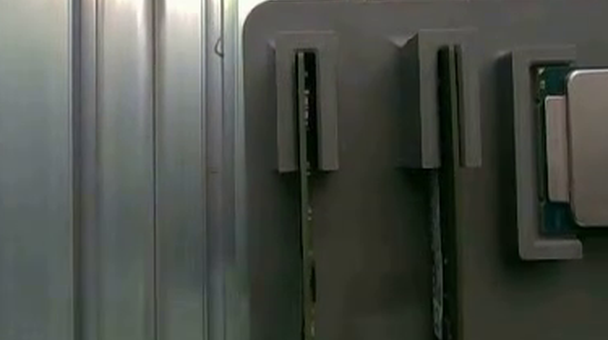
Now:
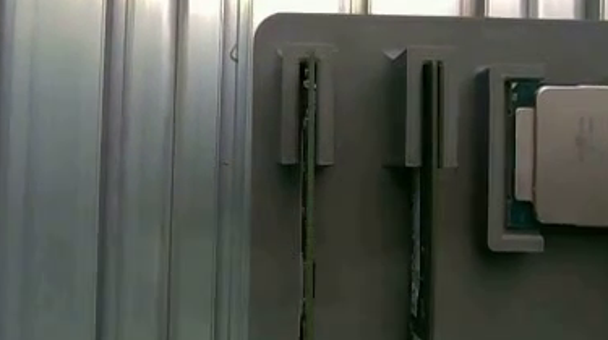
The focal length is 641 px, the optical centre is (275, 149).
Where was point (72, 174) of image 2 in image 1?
[41, 191]
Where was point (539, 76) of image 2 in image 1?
[568, 59]
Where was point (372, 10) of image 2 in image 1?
out of view
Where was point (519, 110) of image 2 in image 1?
[549, 99]
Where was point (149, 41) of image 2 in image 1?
[123, 37]
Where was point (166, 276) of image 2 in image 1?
[152, 302]
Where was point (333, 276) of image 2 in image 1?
[342, 295]
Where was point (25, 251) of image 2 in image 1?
out of view
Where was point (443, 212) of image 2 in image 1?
[464, 218]
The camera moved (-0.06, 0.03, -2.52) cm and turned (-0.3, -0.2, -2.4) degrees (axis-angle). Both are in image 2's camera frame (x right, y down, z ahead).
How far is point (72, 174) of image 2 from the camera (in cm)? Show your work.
Same point in image 1: (41, 191)
Lens distortion: small
With the camera's turn undone = (41, 191) rotated by (0.3, 0.2, 2.4) degrees = (42, 178)
Shift in x = 42 − 72 = -30 px
Pixels from centre = 42 − 275 = -233 px
Depth = (focal length × move right − pixels from centre × move ahead) / shift = (641 × (-0.06) − (-233) × (-2.52)) / (-30) = (-38.46 − 587.16) / (-30) = -625.62 / (-30) = 20.9 cm
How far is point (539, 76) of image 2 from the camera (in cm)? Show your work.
Same point in image 1: (568, 59)
Lens distortion: small
With the camera's turn undone = (568, 59) rotated by (0.3, 0.2, 2.4) degrees = (575, 68)
Shift in x = 575 − 539 = 36 px
Pixels from centre = 575 − 275 = 300 px
Depth = (focal length × move right − pixels from centre × move ahead) / shift = (641 × (-0.06) − 300 × (-2.52)) / 36 = (-38.46 − (-756)) / 36 = 717.54 / 36 = 19.9 cm
